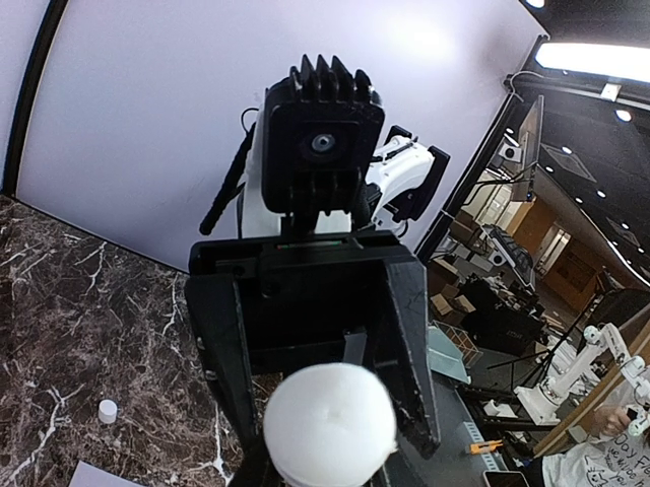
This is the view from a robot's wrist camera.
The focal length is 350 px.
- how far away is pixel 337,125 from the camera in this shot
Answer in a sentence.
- The distance from the camera to pixel 337,125 is 10.4 centimetres.
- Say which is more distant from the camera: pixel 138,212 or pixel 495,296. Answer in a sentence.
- Given pixel 138,212 and pixel 495,296, the farther one from the lens is pixel 495,296.
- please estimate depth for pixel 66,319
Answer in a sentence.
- The photo places pixel 66,319 at a depth of 43.6 centimetres.
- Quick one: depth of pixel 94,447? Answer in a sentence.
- The z-distance from the camera to pixel 94,447 is 30.4 centimetres.
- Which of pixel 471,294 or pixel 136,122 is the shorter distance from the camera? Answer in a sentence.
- The nearer to the camera, of pixel 471,294 and pixel 136,122, is pixel 136,122.
